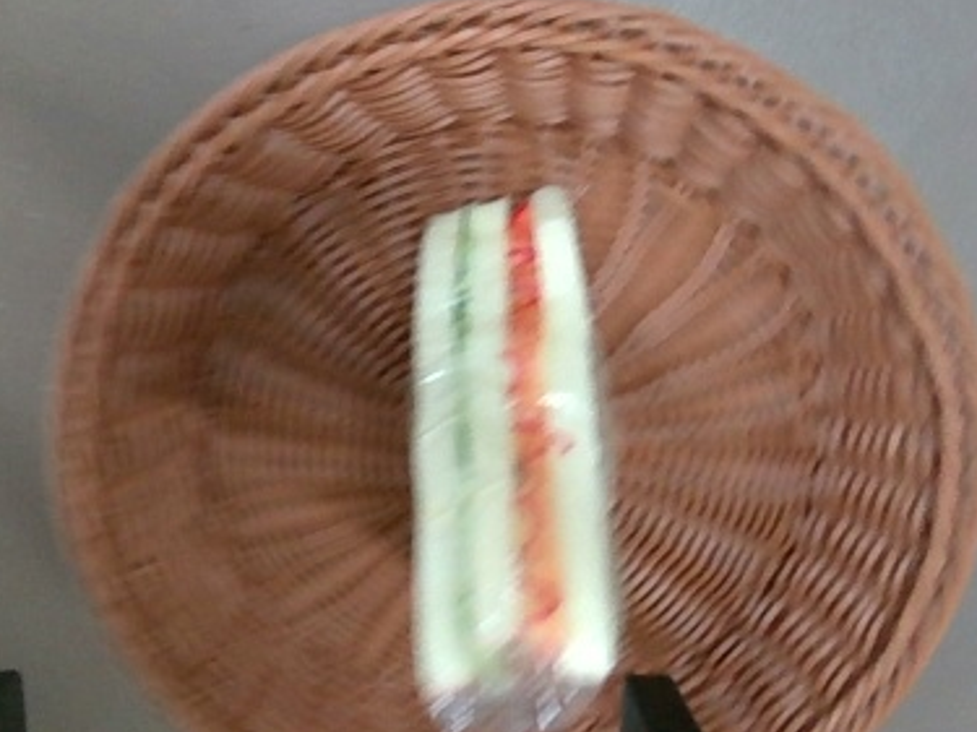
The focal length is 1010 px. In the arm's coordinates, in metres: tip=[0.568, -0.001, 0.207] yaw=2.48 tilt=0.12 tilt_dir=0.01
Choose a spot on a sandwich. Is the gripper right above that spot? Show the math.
Sandwich: pixel (509, 472)
Going straight down, the gripper lands at: (419, 382)
Offset right in the picture: about 0.030 m
Offset up in the picture: about -0.002 m
Picture right, in the arm's axes = (cos(yaw), sin(yaw)) = (cos(2.48), sin(2.48)) = (-0.789, 0.614)
Picture up, in the arm's axes = (-sin(yaw), cos(yaw)) = (-0.614, -0.789)
Move = offset right * picture right + offset up * picture up = 0.030 * (-0.789, 0.614) + (-0.002) * (-0.614, -0.789) = (-0.022, 0.020) m
New position = tip + move = (0.568, -0.001) + (-0.022, 0.020) = (0.546, 0.019) m
Length of the move = sqrt((-0.022)^2 + 0.020^2) = 0.030 m
Lined up (within 0.02 m)? 0.030 >= 0.02, so no
